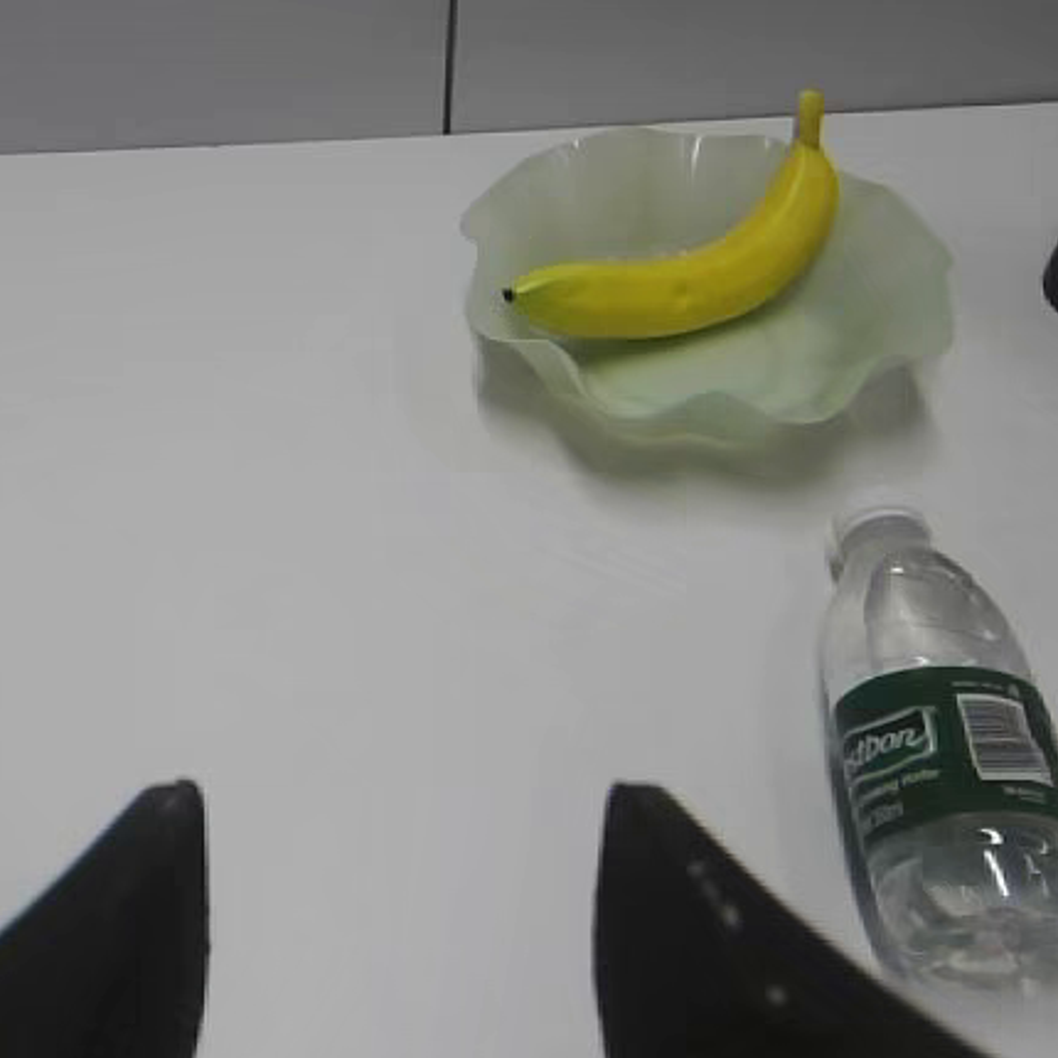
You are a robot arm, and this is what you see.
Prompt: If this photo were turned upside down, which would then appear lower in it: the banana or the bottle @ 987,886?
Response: the banana

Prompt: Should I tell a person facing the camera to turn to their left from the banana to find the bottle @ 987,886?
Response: yes

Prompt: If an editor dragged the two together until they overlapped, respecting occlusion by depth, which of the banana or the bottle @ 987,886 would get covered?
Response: the banana

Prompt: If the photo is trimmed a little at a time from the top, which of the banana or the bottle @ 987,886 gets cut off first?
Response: the banana

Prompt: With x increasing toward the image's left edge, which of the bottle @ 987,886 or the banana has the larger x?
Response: the banana

